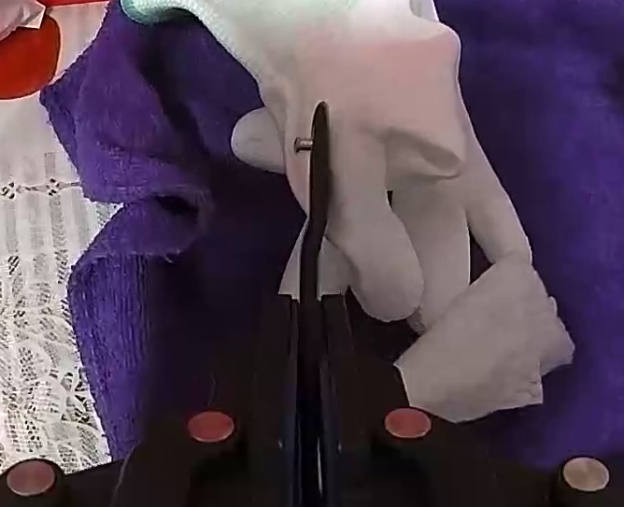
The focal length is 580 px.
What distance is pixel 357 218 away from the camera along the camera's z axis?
0.144m

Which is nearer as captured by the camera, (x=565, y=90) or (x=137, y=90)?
(x=137, y=90)

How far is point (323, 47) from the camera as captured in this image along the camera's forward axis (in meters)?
0.152

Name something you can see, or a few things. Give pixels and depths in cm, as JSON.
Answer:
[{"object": "glove", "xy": [368, 77], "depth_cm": 15.0}]

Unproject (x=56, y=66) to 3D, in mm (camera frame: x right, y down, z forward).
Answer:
(-95, -67, 190)

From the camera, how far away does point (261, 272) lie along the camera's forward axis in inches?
6.34

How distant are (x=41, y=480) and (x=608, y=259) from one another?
203mm

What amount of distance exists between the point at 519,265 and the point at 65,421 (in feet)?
0.460

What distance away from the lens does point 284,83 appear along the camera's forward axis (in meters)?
0.148

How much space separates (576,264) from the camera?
0.197 meters

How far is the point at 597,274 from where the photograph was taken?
198 millimetres

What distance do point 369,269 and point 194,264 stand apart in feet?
0.150

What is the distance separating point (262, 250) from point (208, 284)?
21 mm

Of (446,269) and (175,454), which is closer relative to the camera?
(175,454)

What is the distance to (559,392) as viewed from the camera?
0.176 metres

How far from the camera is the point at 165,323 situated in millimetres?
136

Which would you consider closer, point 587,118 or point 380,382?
point 380,382

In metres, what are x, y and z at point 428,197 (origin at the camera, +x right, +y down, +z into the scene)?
(0.035, -0.016, 0.169)
